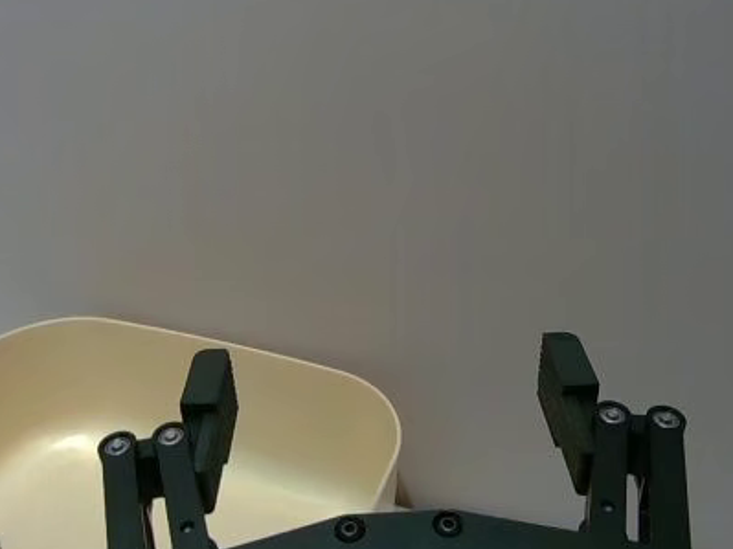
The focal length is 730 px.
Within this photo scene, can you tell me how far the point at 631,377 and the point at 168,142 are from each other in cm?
24.1

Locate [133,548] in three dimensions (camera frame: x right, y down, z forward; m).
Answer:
(-0.043, 0.051, 0.139)

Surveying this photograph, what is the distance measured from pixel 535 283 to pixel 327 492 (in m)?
0.17

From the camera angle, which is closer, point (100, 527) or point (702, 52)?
point (702, 52)

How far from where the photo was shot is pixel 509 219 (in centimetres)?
30.3

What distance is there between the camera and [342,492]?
0.40 m

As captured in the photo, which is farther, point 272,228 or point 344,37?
point 272,228

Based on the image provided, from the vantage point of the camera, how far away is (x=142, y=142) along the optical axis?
1.166 feet

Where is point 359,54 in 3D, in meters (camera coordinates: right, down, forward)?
(-0.003, -0.090, 0.290)

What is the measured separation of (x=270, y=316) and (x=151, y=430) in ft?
0.38

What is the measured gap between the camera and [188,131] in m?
0.34

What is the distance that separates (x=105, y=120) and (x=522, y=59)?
0.21 metres

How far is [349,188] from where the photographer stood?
324 millimetres

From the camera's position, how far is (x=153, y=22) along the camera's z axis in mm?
318

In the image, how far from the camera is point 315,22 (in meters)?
0.29

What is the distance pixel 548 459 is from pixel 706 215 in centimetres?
14.8

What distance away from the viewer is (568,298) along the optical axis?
12.27 inches

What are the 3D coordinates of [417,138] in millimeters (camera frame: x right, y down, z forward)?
(22, -57, 300)

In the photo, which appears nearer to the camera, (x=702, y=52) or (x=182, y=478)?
(x=182, y=478)

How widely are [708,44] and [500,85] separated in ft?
0.24

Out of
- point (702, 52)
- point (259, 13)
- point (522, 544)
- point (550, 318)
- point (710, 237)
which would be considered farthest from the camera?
point (550, 318)

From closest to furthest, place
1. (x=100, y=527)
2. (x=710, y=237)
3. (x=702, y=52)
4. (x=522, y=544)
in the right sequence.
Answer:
1. (x=522, y=544)
2. (x=702, y=52)
3. (x=710, y=237)
4. (x=100, y=527)

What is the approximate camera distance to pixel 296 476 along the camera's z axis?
40.8 centimetres
